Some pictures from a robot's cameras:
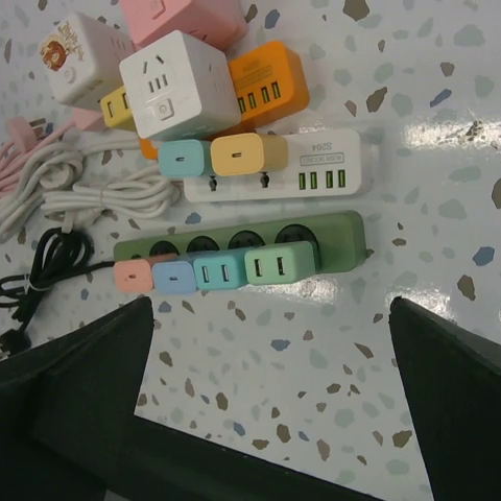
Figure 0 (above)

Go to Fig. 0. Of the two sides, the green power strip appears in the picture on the right.
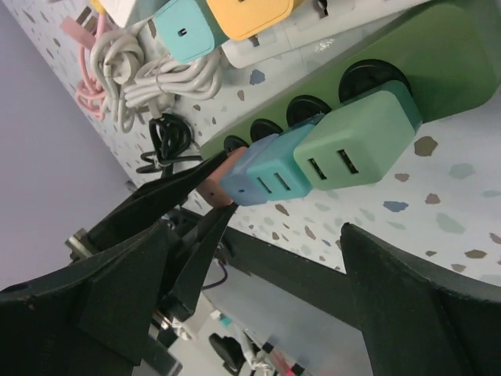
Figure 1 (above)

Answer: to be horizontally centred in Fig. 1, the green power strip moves left.
